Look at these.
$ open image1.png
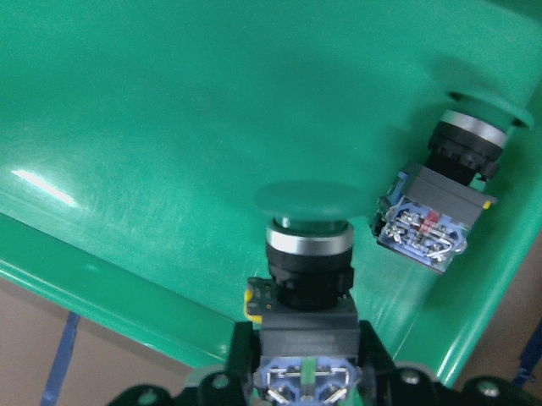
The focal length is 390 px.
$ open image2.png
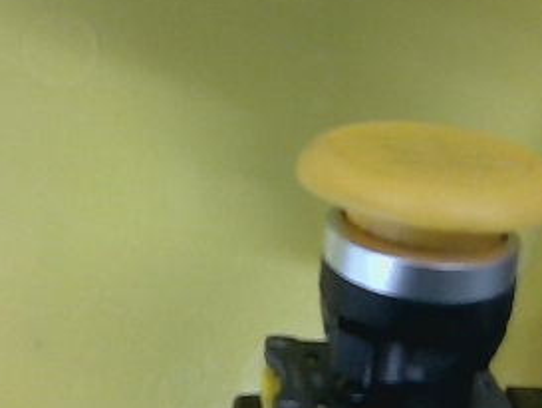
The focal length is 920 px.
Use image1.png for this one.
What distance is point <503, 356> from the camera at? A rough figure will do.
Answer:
0.21 m.
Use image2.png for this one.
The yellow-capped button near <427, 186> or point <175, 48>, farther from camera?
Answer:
Point <175, 48>.
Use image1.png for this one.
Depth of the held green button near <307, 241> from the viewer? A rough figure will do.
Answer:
0.13 m.
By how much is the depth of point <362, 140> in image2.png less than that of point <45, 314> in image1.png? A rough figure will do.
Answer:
0.08 m.
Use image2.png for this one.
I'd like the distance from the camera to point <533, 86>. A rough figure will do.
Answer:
0.20 m.
